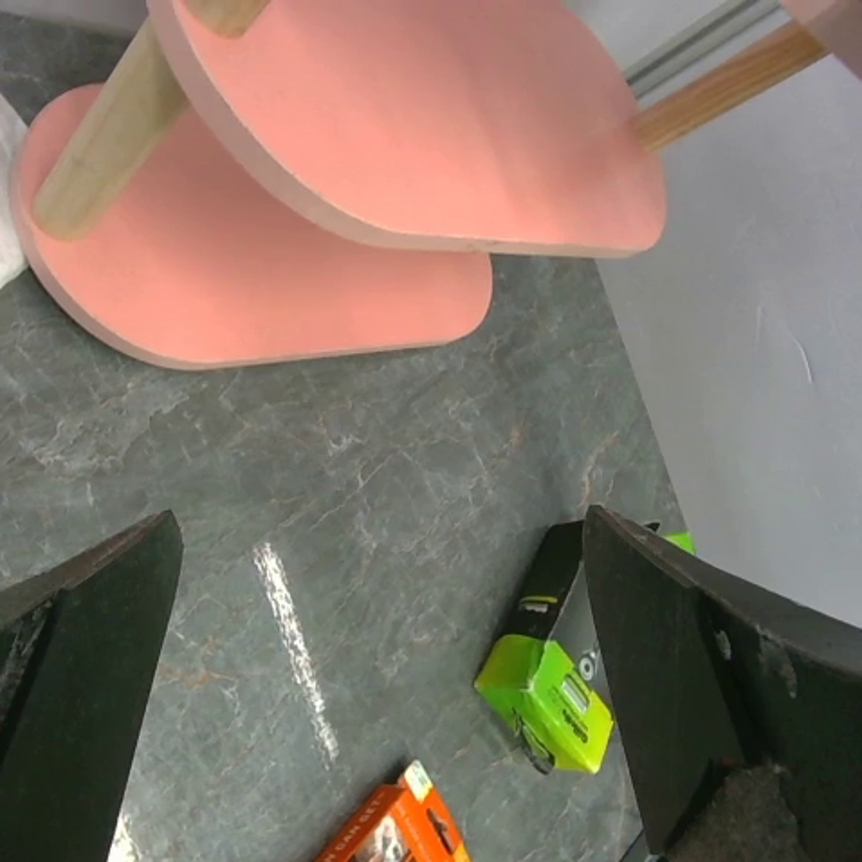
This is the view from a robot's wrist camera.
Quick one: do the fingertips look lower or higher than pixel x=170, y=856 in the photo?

Higher.

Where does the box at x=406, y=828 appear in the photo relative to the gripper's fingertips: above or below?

Below.

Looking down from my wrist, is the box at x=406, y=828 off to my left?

No.

